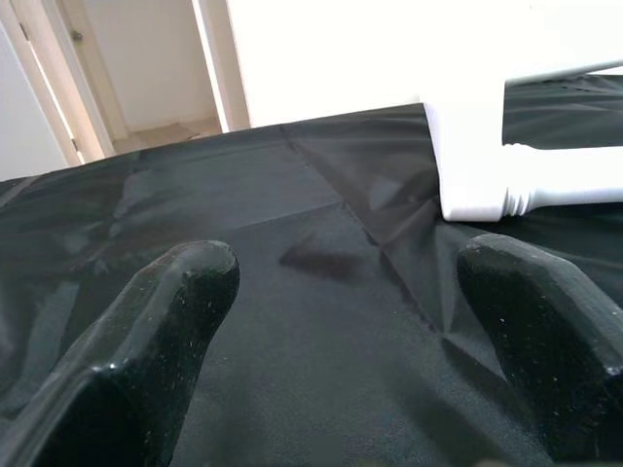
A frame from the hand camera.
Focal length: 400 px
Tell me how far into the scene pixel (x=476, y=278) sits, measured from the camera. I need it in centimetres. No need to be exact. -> 9cm
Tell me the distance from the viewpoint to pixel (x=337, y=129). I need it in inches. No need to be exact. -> 21in
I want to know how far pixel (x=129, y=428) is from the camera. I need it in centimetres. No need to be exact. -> 6cm
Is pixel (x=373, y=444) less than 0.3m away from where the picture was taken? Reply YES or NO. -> YES
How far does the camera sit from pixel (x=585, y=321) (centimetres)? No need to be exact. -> 6cm
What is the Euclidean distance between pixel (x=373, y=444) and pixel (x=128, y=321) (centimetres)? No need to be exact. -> 12cm
